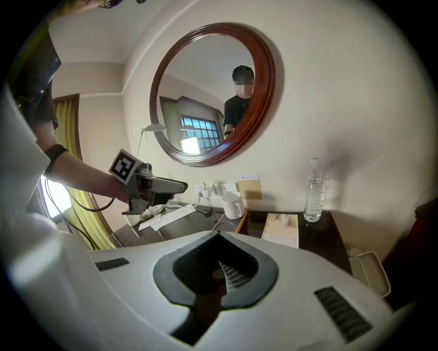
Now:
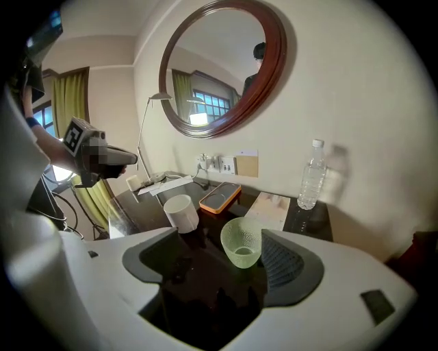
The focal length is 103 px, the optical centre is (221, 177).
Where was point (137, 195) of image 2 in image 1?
[138, 230]
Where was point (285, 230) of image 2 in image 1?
[300, 247]
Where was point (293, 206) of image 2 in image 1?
[301, 221]
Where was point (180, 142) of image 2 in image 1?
[177, 172]
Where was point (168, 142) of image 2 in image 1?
[163, 172]
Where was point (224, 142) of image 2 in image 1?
[224, 169]
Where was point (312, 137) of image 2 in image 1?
[309, 153]
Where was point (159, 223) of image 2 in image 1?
hidden
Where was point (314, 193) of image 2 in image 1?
[319, 206]
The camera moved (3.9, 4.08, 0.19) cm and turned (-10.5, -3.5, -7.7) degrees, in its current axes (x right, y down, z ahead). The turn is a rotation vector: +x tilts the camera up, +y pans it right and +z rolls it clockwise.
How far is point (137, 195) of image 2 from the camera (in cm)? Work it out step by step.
Same point in image 1: (138, 230)
Lens distortion: too large to triangulate
Depth ≈ 54.2 cm
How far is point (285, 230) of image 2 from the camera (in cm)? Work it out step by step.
Same point in image 1: (300, 247)
Lens distortion: too large to triangulate
Depth ≈ 23.8 cm
